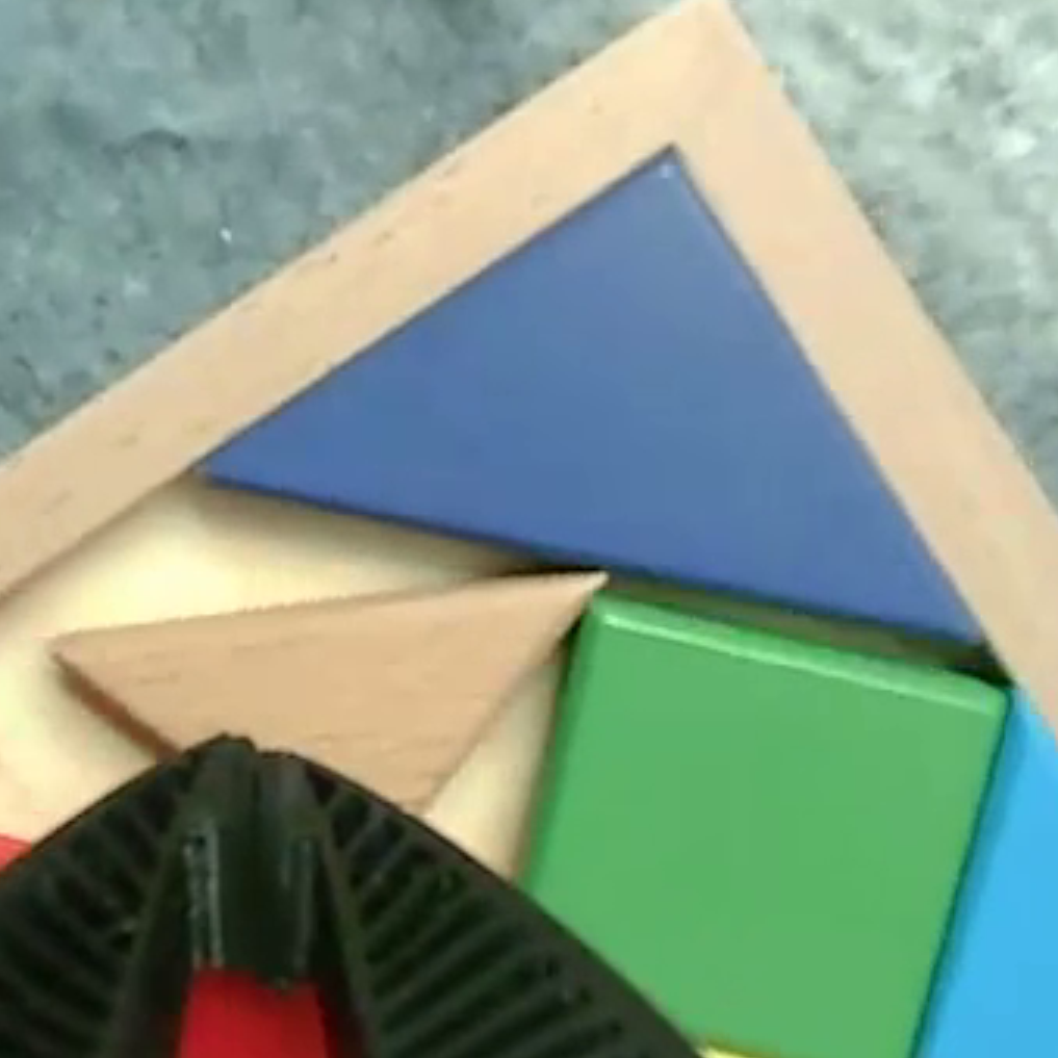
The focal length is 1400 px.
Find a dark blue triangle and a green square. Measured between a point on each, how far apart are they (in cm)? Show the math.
Dark blue triangle: at (582, 422), depth ≈ 11.8 cm
Green square: at (769, 831), depth ≈ 12.0 cm
Offset in the image plane ≈ 3.8 cm
Depth offset = 12.0 − 11.8 = 0.2 cm
Distance = √(offset in the image plane² + depth offset²) = √(3.8² + 0.2²) = 3.8 cm
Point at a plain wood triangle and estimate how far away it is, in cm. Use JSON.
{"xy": [332, 672], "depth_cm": 11.9}
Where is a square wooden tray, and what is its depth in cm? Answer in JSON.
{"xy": [117, 435], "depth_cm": 12.2}
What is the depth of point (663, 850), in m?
0.12
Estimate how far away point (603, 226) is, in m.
0.12
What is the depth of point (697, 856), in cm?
12.1
